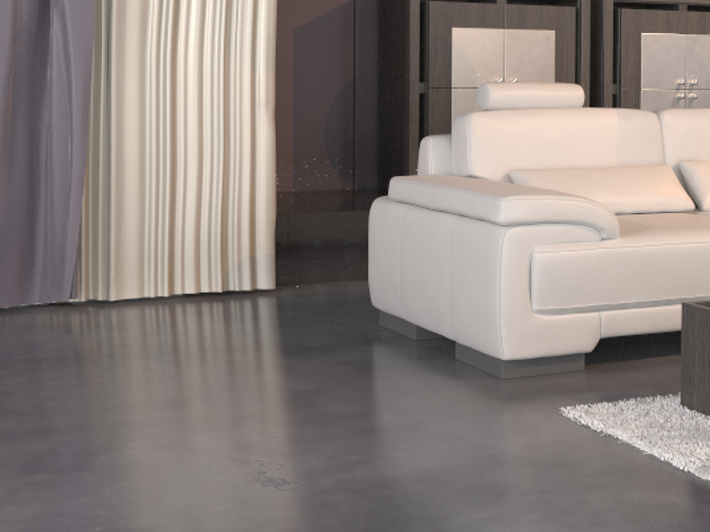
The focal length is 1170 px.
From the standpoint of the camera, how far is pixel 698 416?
3.00 metres

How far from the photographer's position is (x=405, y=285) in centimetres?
388

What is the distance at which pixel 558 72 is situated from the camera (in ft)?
20.0

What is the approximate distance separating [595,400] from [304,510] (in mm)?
1105

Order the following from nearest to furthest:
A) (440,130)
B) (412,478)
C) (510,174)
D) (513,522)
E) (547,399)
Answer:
(513,522) → (412,478) → (547,399) → (510,174) → (440,130)

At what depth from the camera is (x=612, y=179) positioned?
406 cm

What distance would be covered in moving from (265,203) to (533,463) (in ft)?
7.63

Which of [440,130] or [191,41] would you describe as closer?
[191,41]

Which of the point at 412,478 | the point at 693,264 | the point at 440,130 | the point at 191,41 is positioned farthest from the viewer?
the point at 440,130

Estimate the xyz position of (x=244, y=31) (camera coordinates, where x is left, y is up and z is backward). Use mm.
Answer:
(443, 935, -4619)

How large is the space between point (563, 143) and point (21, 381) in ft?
6.49

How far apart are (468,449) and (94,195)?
224cm

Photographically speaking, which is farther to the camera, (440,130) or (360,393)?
(440,130)

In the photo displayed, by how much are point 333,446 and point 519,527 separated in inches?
24.4

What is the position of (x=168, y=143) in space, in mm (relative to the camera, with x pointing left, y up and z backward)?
(724, 475, -4551)

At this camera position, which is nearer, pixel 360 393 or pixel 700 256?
pixel 360 393

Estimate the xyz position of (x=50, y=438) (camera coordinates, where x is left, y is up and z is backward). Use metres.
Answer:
(0.72, -0.40, -2.85)

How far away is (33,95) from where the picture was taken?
170 inches

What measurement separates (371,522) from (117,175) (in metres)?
2.51

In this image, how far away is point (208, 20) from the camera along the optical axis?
4.56 metres

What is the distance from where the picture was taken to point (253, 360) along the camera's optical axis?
3.64 metres

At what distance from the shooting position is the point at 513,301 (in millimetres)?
3356

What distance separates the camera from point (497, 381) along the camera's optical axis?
11.1ft
